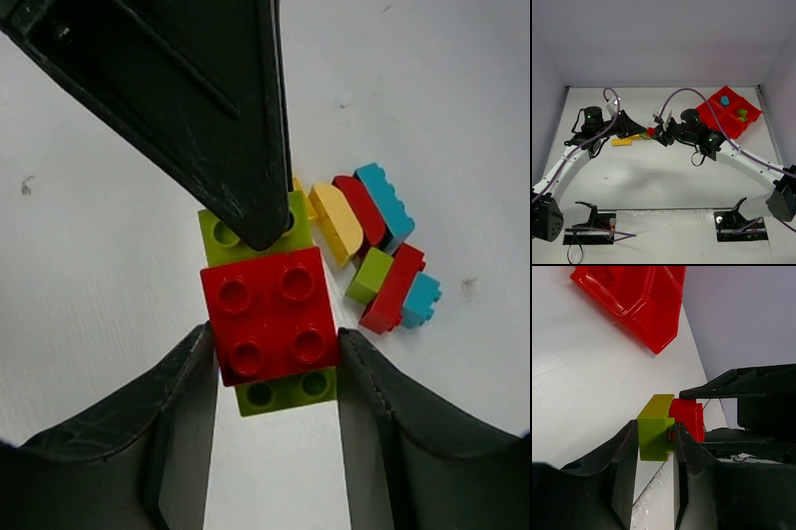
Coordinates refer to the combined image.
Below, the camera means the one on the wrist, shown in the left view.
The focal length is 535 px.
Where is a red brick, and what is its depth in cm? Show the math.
Location: (271, 315)
Edge pixels: (213, 329), (330, 305)
Apparent size = √((330 - 213)² + (329 - 305)²) = 119 px
Real size ≈ 3.0 cm
Depth = focal length · real size / apparent size = 535 · 3.0 / 119 = 13.5 cm
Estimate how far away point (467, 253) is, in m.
0.435
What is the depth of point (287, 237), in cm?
15.0
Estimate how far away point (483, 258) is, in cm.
43.5
